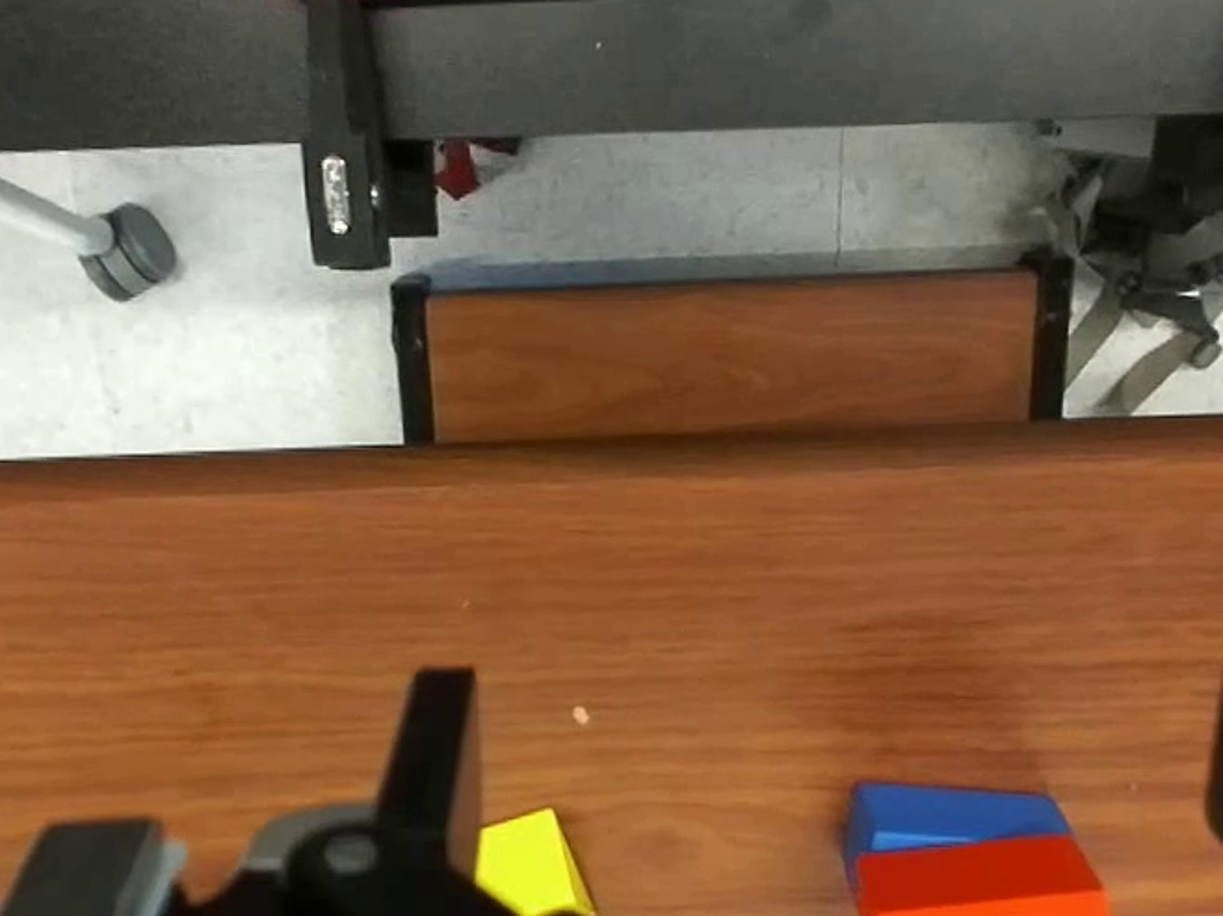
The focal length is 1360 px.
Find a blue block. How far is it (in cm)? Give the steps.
Pixel: (900, 814)
Endpoints: (846, 836), (1027, 793)
Apparent span = √((1027 - 846)² + (836 - 793)²) = 186 px
Real span ≈ 5.7 cm
Distance from the camera = focal length · real span / apparent span = 1360 · 5.7 / 186 = 41.7 cm
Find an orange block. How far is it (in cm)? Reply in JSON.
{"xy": [984, 913], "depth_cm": 36.7}
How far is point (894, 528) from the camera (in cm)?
38.8
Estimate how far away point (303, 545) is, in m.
0.394
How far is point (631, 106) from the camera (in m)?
0.389
